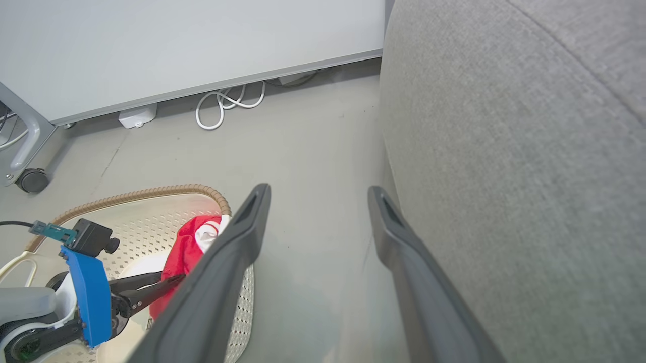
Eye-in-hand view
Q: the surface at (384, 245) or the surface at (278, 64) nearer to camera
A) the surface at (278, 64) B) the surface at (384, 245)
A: B
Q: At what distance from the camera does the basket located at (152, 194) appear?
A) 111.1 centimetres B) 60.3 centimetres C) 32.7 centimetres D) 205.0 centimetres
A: C
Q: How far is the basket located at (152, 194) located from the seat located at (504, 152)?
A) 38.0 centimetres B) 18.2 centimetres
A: A
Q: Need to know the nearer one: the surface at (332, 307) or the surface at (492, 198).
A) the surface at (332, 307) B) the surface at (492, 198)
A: B
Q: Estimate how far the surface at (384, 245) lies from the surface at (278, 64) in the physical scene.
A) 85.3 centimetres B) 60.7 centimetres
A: B
